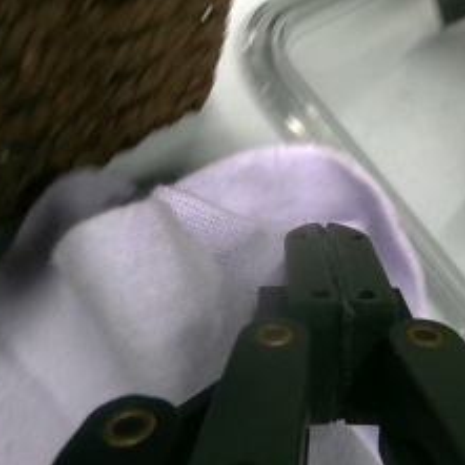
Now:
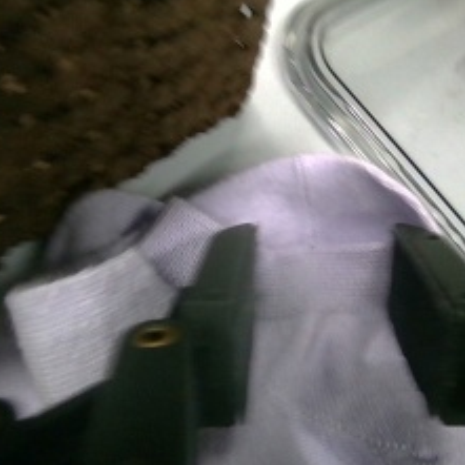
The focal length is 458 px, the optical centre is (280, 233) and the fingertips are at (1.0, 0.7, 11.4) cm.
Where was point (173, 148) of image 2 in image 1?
[136, 140]
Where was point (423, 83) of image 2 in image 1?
[378, 83]
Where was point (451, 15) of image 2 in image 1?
[405, 18]
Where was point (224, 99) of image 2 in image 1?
[185, 96]
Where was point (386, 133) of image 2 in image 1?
[342, 129]
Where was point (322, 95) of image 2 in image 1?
[282, 92]
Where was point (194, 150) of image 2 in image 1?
[157, 142]
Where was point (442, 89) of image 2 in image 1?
[396, 89]
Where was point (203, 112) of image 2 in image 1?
[164, 108]
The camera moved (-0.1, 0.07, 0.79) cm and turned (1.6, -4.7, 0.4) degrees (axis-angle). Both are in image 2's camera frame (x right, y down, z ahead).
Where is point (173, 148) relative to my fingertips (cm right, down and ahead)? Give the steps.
In image 1: (136, 140)
Lens distortion: small
With the camera's turn undone = (136, 140) rotated by (-1.6, 4.7, -0.4) degrees = (176, 156)
Shift in y = 156 - 148 = 8 px, too small to triangulate
Depth by eye ≈ 12.4 cm
Right of the camera = (x - centre x) · depth / focal length = (173 - 280) · 12.4 / 458 = -2.9 cm
Down from the camera = (y - centre y) · depth / focal length = (148 - 233) · 12.4 / 458 = -2.3 cm
From the fingertips = (right, down, depth) - fingertips = (-2.9, -2.3, 12.4) - (1.0, 0.7, 11.4) = (-3.9, -3.0, 1.0) cm
Between the fingers? no
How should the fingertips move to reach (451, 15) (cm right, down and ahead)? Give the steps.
In image 1: (405, 18)
Lens distortion: small
With the camera's turn undone = (405, 18) rotated by (-1.6, 4.7, -0.4) degrees = (443, 27)
Shift in y = 27 - 15 = 12 px
Pixels from centre = 27 - 233 = -206 px
Depth = (focal length · move down - pixels from centre · move ahead) / shift = (458 · 0.07 - (-206) · 0.79) / 12 = (32.06 - (-162.74)) / 12 = 194.8 / 12 = 16.2 cm
Right of the camera = (x - centre x) · depth / focal length = (451 - 280) · 16.2 / 458 = 6.0 cm
Down from the camera = (y - centre y) · depth / focal length = (15 - 233) · 16.2 / 458 = -7.7 cm
From the fingertips = (right, down, depth) - fingertips = (6.0, -7.7, 16.2) - (1.0, 0.7, 11.4) = (5.0, -8.4, 4.8) cm
Between the fingers? no
